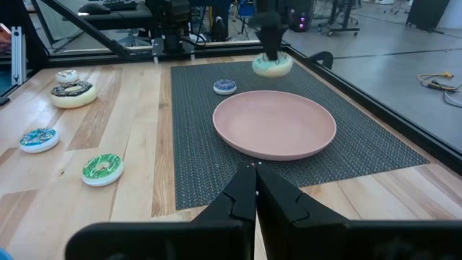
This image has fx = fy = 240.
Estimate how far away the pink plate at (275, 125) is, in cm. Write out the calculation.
True size ≈ 18.6 cm
Opposite edges: (214, 126), (336, 126)
Size in the image = 336 - 214 = 122 px
Distance from the camera = focal length * true size / size in the image = 240 * 18.6 / 122 = 36.6 cm
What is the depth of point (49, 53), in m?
0.658
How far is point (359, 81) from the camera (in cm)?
240.3
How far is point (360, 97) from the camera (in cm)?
47.7
